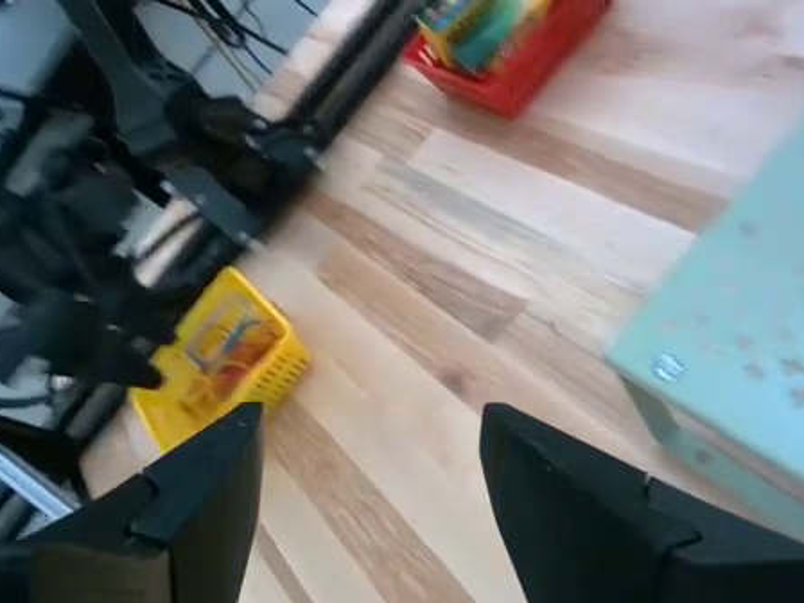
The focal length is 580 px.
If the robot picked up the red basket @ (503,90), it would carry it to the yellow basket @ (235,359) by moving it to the left in the frame.
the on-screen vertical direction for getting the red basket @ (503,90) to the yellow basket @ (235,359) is down
